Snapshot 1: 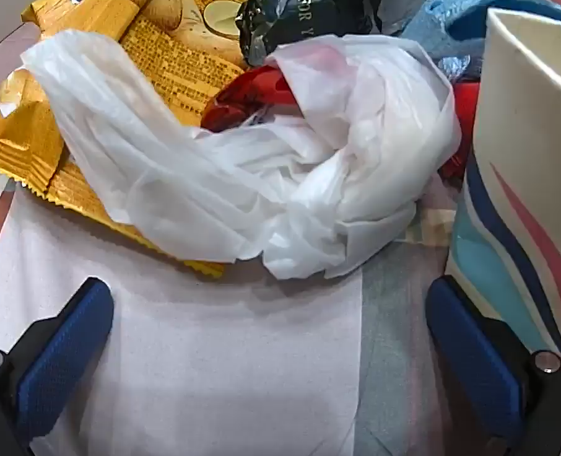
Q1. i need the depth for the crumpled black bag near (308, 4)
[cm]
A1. That's 12 centimetres.

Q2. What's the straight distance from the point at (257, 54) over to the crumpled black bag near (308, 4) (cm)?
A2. 3 centimetres

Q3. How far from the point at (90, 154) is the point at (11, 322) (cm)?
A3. Looks like 8 centimetres.

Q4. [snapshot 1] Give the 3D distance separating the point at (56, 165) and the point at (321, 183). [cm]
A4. It comes to 8 centimetres.

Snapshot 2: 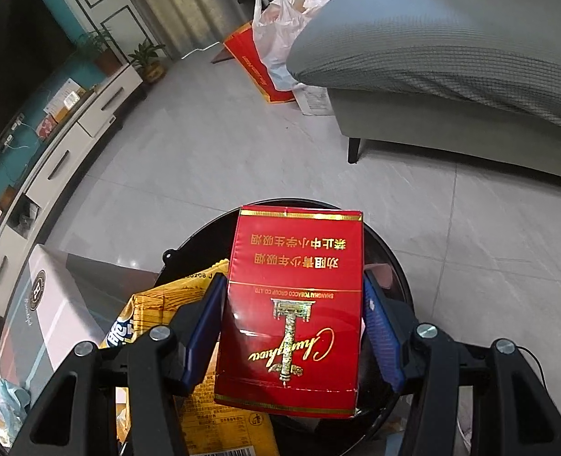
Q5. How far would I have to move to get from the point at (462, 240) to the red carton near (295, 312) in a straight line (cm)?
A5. I get 59 centimetres.

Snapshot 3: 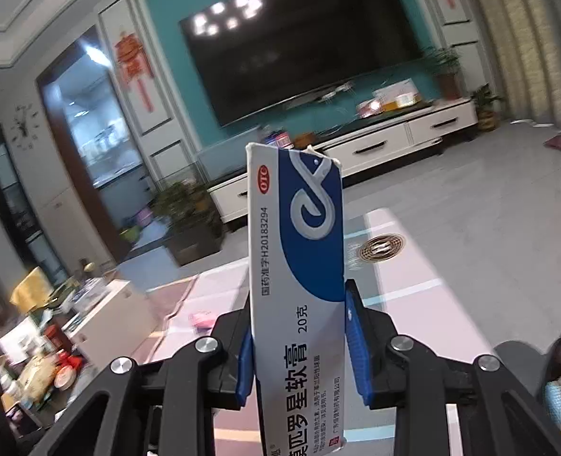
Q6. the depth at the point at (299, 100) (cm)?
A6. Approximately 204 centimetres.

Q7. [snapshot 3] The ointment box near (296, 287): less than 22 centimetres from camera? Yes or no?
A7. yes

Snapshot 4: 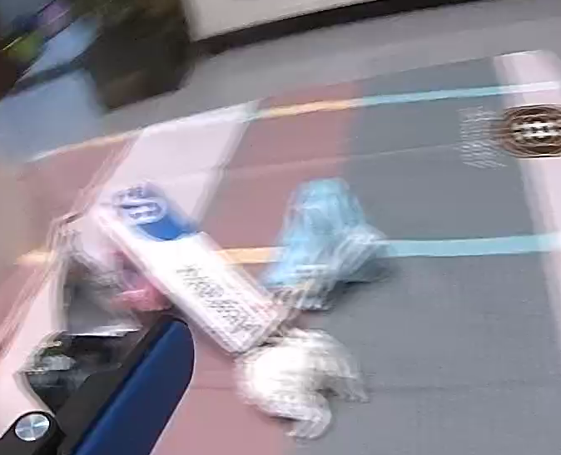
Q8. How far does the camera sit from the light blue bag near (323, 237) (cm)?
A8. About 31 centimetres.

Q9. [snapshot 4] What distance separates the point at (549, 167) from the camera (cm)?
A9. About 35 centimetres.

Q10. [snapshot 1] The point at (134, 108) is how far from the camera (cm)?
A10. Roughly 8 centimetres from the viewpoint.

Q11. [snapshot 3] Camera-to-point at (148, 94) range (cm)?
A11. About 204 centimetres from the camera.

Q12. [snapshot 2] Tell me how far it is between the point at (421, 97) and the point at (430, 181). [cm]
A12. My estimate is 26 centimetres.

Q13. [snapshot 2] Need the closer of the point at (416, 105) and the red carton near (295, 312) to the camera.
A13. It looks like the red carton near (295, 312) is nearer.

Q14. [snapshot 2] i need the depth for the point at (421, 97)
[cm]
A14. I'd estimate 45 centimetres.

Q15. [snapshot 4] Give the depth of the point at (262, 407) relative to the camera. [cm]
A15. The depth is 29 centimetres.

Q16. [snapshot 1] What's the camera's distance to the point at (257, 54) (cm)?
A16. Maybe 15 centimetres.

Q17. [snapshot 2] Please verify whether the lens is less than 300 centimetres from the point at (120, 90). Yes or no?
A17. yes

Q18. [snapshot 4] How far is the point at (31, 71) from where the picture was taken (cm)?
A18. Estimated at 284 centimetres.

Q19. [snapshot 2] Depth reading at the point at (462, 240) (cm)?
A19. Around 54 centimetres.

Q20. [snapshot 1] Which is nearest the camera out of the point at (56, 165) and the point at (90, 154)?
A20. The point at (90, 154) is nearer the lens.

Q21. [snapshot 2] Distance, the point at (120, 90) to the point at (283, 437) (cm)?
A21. roughly 221 centimetres

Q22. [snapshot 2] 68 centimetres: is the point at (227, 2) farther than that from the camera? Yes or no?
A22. yes

